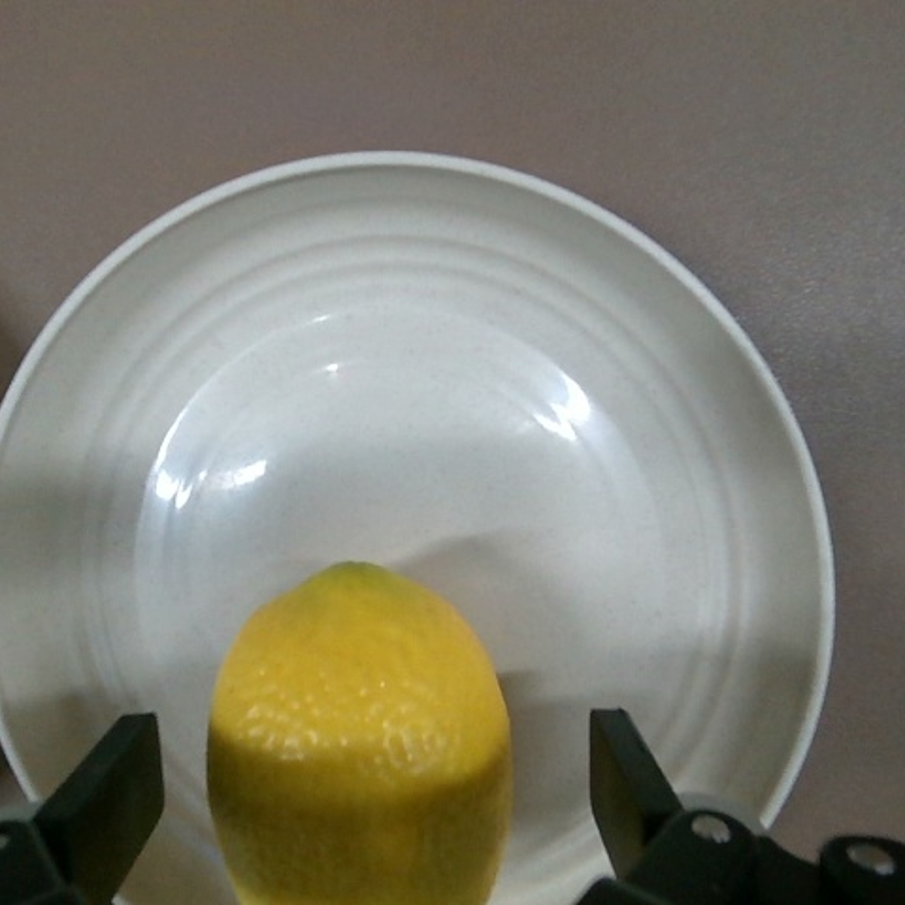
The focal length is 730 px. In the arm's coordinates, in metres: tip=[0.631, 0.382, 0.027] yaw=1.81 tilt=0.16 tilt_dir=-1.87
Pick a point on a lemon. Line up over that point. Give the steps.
Lemon: at (359, 753)
Where the gripper would land: (377, 721)
Offset right in the image: about 0.005 m (measured parallel to the ground, though from here the point appears left of the landing spot)
Offset up in the image: about 0.011 m (measured parallel to the ground, though from here the point appears below the landing spot)
Image right, in the arm's axes = (cos(yaw), sin(yaw)) = (cos(1.81), sin(1.81)) = (-0.237, 0.972)
Image up, in the arm's axes = (-sin(yaw), cos(yaw)) = (-0.972, -0.237)
Move = offset right * image right + offset up * image up = 0.005 * (-0.237, 0.972) + 0.011 * (-0.972, -0.237) = (-0.012, 0.002) m
Target = tip + move = (0.631, 0.382) + (-0.012, 0.002) = (0.619, 0.384) m
Length of the move = sqrt((-0.012)^2 + 0.002^2) = 0.012 m
Lined up already (within 0.02 m)? 0.012 < 0.02, so yes
